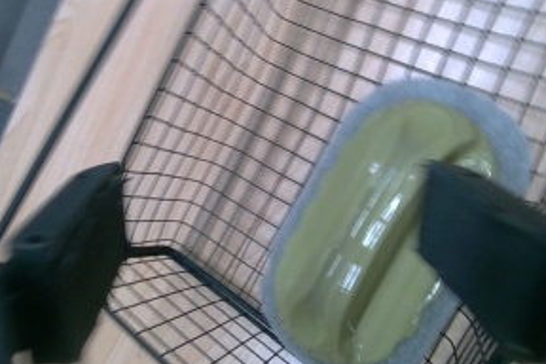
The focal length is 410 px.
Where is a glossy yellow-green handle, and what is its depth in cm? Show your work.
Position in the image: (355, 283)
Endpoints: (313, 356), (447, 109)
Apparent size = √((447 - 313)² + (356 - 109)²) = 281 px
True size ≈ 11.1 cm
Depth = focal length × true size / apparent size = 410 × 11.1 / 281 = 16.2 cm
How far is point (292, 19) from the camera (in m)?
0.235
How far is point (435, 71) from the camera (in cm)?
19.8
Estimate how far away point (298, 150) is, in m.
0.224
